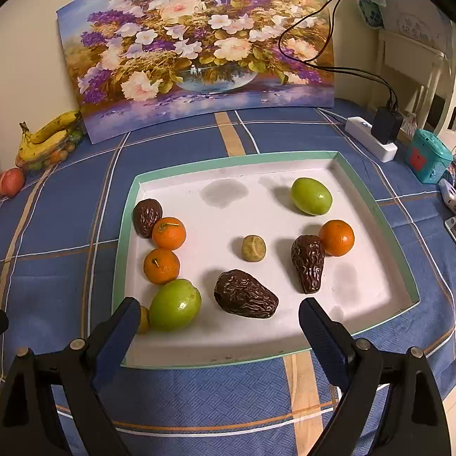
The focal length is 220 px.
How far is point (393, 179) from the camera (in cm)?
25.8
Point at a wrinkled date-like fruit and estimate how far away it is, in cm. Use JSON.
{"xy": [148, 211], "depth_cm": 22.8}
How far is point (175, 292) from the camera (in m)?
0.170
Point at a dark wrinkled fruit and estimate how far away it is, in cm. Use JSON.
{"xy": [237, 293], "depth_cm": 16.8}
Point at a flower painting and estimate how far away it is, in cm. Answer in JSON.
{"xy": [144, 62], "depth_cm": 30.1}
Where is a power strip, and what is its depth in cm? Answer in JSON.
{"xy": [358, 127], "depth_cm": 30.9}
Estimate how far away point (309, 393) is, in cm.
14.0
